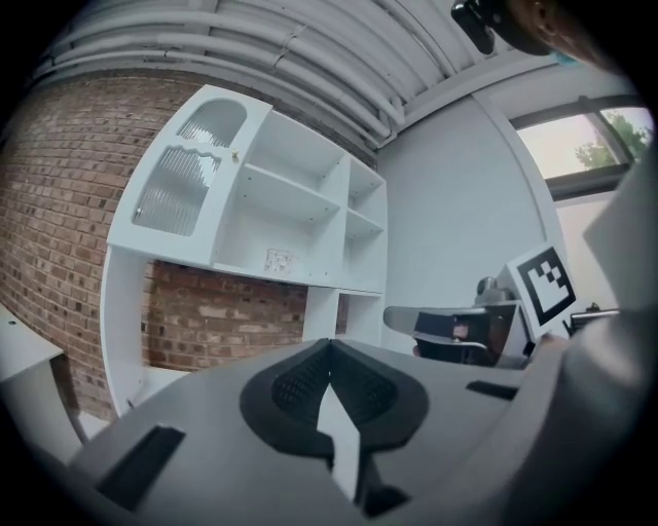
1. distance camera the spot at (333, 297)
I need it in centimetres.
It's 56.6cm away.
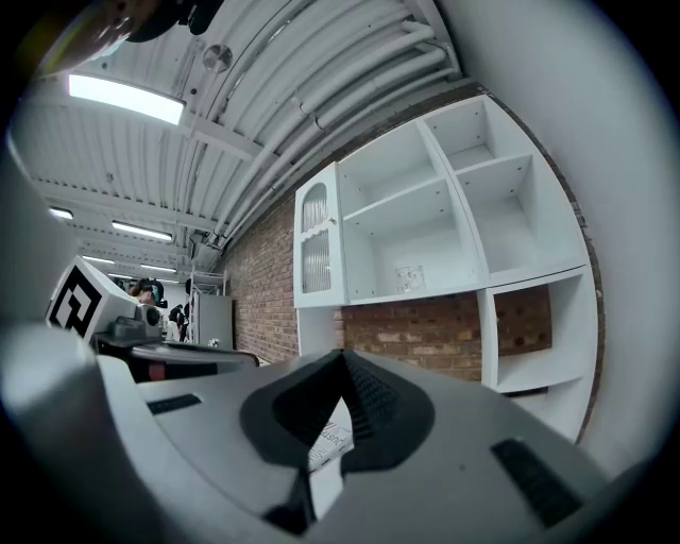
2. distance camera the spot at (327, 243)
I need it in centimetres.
It's 63.0cm away.
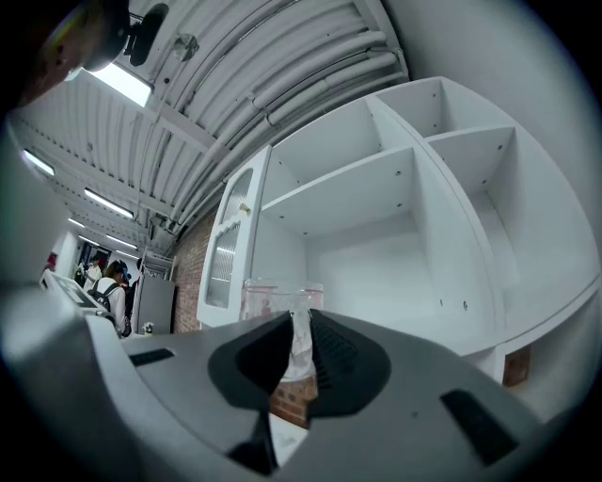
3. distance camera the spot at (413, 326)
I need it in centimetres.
It's 27.9cm away.
